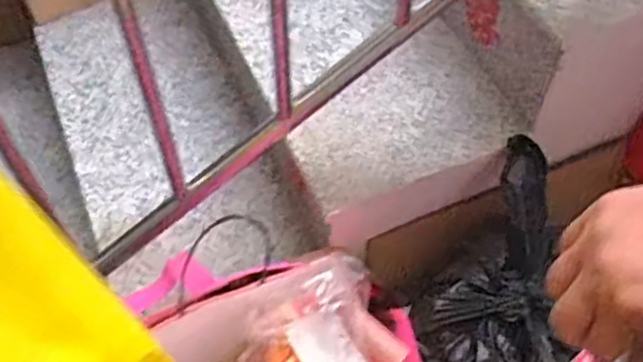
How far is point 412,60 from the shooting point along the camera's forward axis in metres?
0.964

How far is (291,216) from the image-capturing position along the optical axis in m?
0.988

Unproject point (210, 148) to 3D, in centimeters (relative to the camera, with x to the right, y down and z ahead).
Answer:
(-18.0, -5.3, 109.6)

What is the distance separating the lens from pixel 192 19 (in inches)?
49.42

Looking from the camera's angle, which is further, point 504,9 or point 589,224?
point 504,9

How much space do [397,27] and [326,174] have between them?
0.729 feet

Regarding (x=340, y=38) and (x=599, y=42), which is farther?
(x=340, y=38)

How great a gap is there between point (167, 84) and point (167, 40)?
0.316 ft

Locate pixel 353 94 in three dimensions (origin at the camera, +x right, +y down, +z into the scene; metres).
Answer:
(0.043, -0.118, 0.928)

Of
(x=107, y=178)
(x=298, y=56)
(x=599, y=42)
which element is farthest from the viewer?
(x=107, y=178)

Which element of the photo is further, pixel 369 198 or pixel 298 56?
pixel 298 56

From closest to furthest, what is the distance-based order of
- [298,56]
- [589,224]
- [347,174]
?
[589,224], [347,174], [298,56]

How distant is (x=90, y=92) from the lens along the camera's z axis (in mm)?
1151

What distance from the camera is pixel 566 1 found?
77.1cm

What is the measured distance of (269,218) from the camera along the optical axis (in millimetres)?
1019

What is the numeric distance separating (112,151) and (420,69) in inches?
19.87

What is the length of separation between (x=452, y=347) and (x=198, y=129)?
547 mm

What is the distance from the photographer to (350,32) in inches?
38.94

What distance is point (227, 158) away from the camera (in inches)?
29.59

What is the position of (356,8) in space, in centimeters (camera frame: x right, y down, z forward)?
(5.3, -26.0, 102.0)

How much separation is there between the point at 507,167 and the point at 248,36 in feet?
1.340

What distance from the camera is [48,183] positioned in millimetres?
1270

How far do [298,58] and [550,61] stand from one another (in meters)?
0.343
